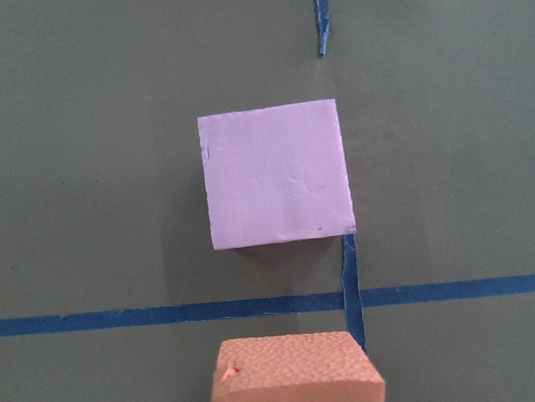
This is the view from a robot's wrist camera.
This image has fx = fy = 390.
Is the pink block seen at [273, 162] narrow enough to fit between fingers that open to 100 millimetres?
a. Yes
b. No
Answer: a
To get to the orange block seen at [305, 368], what vertical direction in the photo does the pink block seen at [273, 162] need to move in?
a. up
b. down
Answer: b
